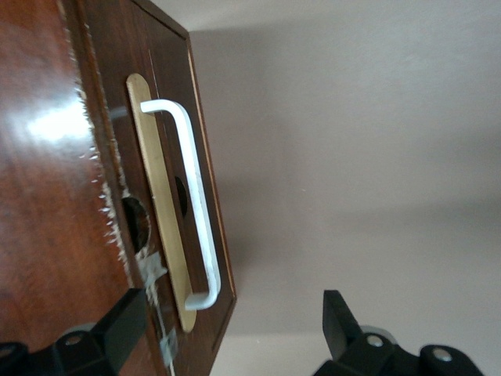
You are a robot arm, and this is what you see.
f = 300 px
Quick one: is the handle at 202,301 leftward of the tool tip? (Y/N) Y.
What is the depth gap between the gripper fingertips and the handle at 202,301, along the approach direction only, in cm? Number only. 7.7
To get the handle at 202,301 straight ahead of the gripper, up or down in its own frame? down
